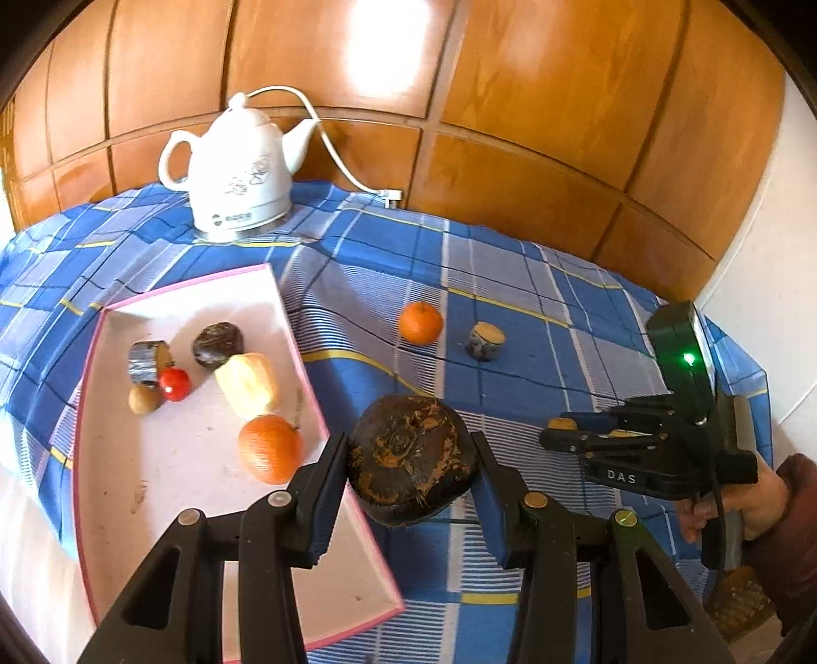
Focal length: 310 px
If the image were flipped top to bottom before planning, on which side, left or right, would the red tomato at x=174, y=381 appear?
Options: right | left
left
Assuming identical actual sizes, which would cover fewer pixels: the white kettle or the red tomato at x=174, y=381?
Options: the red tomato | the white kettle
the white kettle
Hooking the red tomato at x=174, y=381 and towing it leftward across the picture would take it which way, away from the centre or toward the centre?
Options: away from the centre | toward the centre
away from the centre
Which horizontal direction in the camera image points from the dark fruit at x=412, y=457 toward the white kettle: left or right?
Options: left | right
left
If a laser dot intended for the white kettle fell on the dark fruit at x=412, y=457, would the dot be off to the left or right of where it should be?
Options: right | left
right
